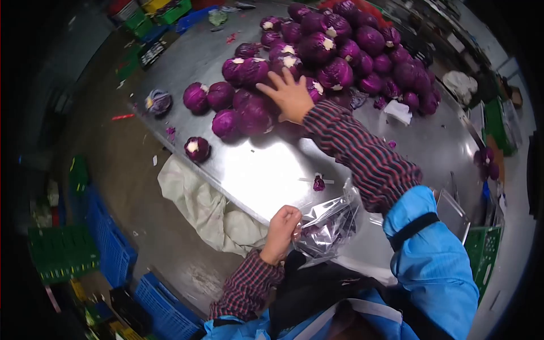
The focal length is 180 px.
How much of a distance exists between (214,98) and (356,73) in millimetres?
526

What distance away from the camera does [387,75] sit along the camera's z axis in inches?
19.36

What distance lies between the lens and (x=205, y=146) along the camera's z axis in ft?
1.828

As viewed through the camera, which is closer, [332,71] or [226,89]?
[332,71]

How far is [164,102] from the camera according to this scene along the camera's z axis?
0.584 metres

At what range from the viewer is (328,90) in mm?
486

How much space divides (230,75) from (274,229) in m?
0.538

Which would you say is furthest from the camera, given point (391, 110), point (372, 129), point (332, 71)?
point (372, 129)

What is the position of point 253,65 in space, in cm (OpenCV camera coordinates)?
(-6.8, -32.7, 44.6)

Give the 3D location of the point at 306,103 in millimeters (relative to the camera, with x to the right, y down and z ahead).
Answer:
(65, -154, 350)

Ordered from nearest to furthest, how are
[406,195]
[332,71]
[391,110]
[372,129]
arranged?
[406,195], [332,71], [391,110], [372,129]

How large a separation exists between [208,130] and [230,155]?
0.153 metres

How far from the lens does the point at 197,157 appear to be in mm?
543

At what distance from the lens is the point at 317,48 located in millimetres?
365

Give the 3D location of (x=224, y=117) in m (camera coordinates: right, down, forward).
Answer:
(-0.163, -0.181, 0.512)

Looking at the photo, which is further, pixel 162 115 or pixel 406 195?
pixel 162 115

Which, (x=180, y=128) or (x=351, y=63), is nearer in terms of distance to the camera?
(x=351, y=63)

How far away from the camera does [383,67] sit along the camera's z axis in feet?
1.550

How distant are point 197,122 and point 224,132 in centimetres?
20.5

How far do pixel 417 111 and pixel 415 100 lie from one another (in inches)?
2.39

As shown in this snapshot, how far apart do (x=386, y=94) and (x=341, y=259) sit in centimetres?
64.9

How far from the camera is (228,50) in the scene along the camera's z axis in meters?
0.672

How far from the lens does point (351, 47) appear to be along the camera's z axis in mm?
401
